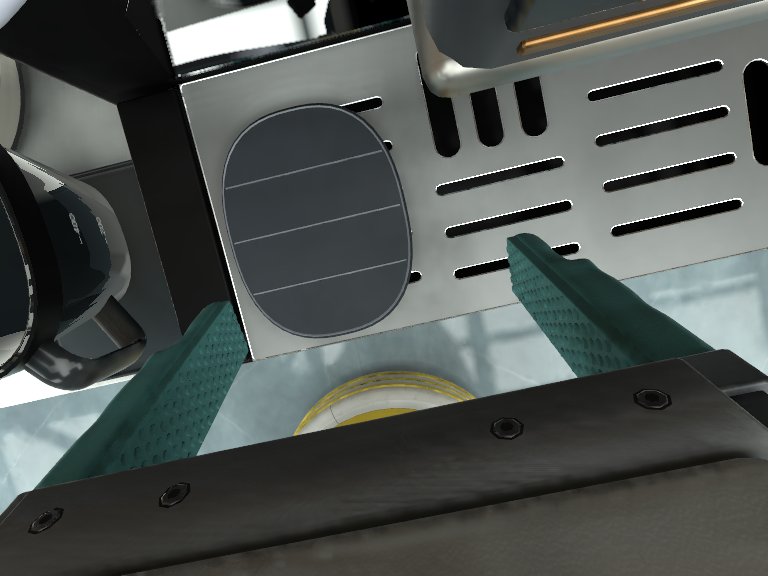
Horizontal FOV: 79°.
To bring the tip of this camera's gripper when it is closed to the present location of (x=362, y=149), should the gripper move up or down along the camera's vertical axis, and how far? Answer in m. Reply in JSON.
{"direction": "up", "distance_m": 0.078}

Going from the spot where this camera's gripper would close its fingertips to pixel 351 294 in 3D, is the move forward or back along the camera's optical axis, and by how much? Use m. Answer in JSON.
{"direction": "forward", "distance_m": 0.072}

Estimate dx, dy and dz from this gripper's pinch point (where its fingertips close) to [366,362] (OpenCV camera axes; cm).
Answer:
(-4.1, 19.3, 103.1)

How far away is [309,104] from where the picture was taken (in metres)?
0.25

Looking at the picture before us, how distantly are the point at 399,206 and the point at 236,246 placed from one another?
93 millimetres

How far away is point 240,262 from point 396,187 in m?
0.10

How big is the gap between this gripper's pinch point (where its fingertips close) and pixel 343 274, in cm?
7.4

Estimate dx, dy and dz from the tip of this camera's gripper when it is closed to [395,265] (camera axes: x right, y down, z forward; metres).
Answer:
(0.011, -0.016, 0.069)

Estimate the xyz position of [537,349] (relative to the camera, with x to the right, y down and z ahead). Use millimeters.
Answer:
(397, 159, 1196)

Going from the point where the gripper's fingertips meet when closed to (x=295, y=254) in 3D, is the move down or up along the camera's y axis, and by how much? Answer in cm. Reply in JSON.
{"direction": "up", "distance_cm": 2.2}

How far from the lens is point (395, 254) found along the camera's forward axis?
0.834ft

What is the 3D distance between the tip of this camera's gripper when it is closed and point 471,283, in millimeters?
95

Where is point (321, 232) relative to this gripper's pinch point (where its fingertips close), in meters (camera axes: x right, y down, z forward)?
(-0.030, -0.034, 0.069)

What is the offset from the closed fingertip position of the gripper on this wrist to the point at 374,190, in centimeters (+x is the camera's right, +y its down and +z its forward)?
(0.0, -5.6, 6.5)

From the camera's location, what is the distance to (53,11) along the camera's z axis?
0.17 metres

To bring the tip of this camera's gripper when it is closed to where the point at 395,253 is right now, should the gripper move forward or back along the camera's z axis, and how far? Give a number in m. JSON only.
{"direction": "forward", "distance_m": 0.069}

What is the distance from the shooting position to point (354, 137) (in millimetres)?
248

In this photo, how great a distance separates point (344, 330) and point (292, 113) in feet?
0.40

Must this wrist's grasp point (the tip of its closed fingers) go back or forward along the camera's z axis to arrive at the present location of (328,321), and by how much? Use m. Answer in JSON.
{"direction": "forward", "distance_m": 0.074}

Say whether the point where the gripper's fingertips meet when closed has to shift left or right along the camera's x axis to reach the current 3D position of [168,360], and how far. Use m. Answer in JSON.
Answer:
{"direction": "left", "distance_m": 0.061}
